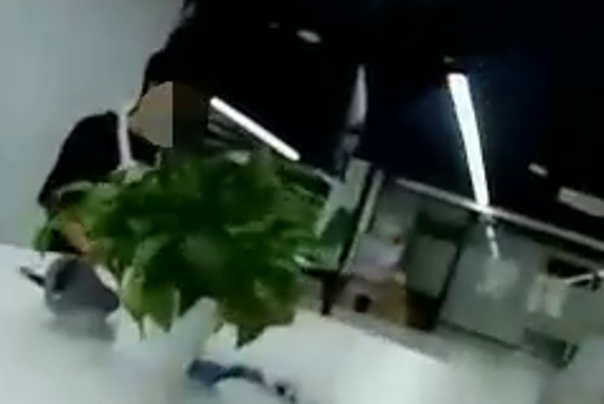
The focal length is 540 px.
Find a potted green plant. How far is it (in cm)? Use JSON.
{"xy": [206, 235], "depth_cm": 65.6}
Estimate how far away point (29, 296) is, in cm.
81.5
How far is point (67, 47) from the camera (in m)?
2.856
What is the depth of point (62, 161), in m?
1.405
